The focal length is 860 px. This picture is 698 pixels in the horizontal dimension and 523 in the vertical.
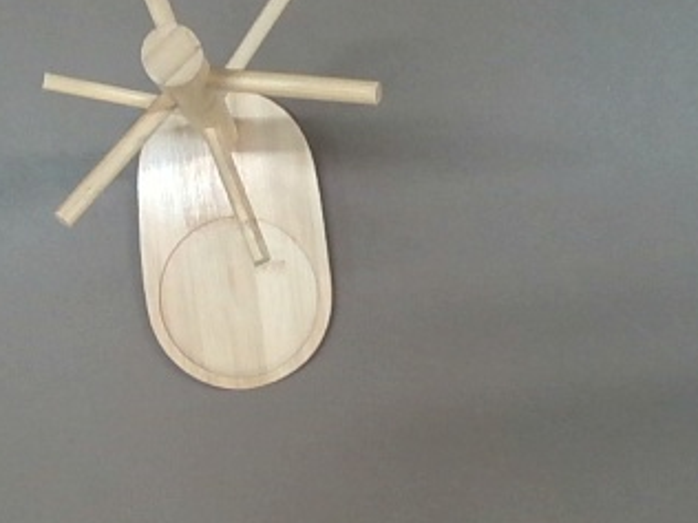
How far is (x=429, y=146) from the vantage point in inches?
25.47

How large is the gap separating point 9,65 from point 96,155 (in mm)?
91

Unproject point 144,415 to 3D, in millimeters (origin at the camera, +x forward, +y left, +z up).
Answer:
(636, 156, -118)

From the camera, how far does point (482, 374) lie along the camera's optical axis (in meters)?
0.66

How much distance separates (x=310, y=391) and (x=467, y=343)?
0.12 m

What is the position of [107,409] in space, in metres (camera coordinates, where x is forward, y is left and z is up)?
(0.633, 0.184, -0.113)

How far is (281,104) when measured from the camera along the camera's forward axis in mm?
637

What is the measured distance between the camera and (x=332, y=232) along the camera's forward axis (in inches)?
25.32

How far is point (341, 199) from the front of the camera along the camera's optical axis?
64.3cm

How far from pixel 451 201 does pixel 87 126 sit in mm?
275

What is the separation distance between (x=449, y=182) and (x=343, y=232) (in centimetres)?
8.7

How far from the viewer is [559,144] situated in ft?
2.15

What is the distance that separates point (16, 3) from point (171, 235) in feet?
0.67

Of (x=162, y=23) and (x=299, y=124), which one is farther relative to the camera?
(x=299, y=124)

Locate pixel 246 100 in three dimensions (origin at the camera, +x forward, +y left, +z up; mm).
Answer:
(624, 75, 116)

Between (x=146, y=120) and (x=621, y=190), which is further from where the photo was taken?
(x=621, y=190)

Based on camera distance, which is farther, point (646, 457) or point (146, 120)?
point (646, 457)

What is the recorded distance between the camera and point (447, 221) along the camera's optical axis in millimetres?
650

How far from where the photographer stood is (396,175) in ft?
2.12

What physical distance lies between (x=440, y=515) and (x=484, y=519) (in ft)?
0.11

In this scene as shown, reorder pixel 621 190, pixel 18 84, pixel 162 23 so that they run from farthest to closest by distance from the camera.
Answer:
1. pixel 621 190
2. pixel 18 84
3. pixel 162 23

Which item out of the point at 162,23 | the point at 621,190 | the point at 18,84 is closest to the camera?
the point at 162,23

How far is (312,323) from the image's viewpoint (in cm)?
63.4
